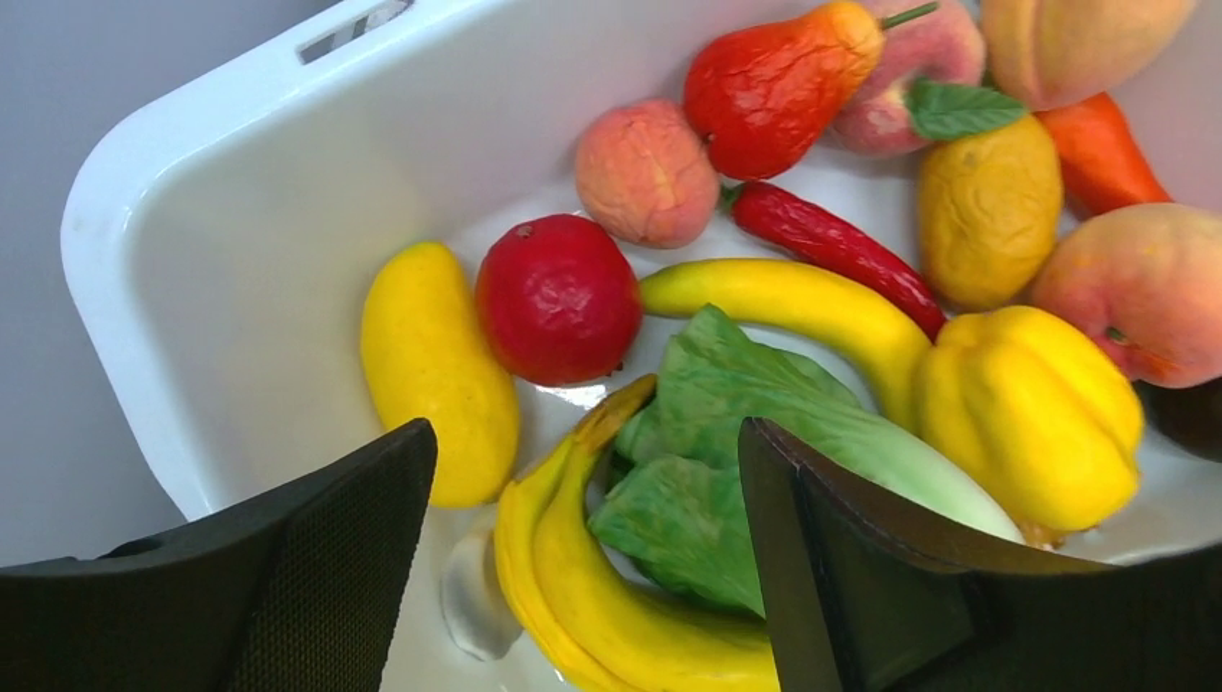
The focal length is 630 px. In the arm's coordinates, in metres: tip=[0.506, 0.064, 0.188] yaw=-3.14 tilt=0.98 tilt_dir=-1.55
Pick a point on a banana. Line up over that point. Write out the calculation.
Banana: at (783, 294)
Spot straight below the gripper: (604, 426)
Offset right in the image ≈ 0.079 m
Offset up in the image ≈ 0.058 m
Image right, in the arm's axes = (cos(yaw), sin(yaw)) = (cos(-3.14), sin(-3.14)) = (-1.000, -0.002)
Image up, in the arm's axes = (-sin(yaw), cos(yaw)) = (0.002, -1.000)
Move = offset right × image right + offset up × image up = 0.079 × (-1.000, -0.002) + 0.058 × (0.002, -1.000) = (-0.079, -0.058) m
Target = tip + move = (0.506, 0.064) + (-0.079, -0.058) = (0.427, 0.006) m
Distance to move = √((-0.079)² + (-0.058)²) = 0.098 m
Lined up already (within 0.02 m)? 0.098 ≥ 0.02, so no
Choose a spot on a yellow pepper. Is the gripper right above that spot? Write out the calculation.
Yellow pepper: at (1029, 407)
Spot straight below the gripper: (604, 426)
Offset right in the image ≈ 0.161 m
Offset up in the image ≈ 0.007 m
Image right, in the arm's axes = (cos(yaw), sin(yaw)) = (cos(-3.14), sin(-3.14)) = (-1.000, -0.002)
Image up, in the arm's axes = (-sin(yaw), cos(yaw)) = (0.002, -1.000)
Move = offset right × image right + offset up × image up = 0.161 × (-1.000, -0.002) + 0.007 × (0.002, -1.000) = (-0.161, -0.007) m
Target = tip + move = (0.506, 0.064) + (-0.161, -0.007) = (0.345, 0.057) m
Distance to move = √((-0.161)² + (-0.007)²) = 0.161 m
Lined up (within 0.02 m)? 0.161 ≥ 0.02, so no
